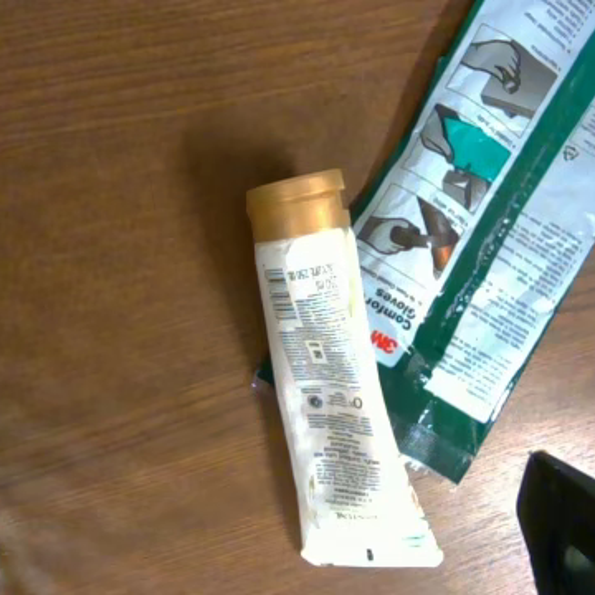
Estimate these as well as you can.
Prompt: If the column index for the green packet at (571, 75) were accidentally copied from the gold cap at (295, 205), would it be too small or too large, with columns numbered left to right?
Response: too small

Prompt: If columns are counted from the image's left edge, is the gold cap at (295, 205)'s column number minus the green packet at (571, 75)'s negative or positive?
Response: negative

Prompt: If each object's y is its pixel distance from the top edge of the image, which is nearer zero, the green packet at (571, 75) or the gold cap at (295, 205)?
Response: the green packet

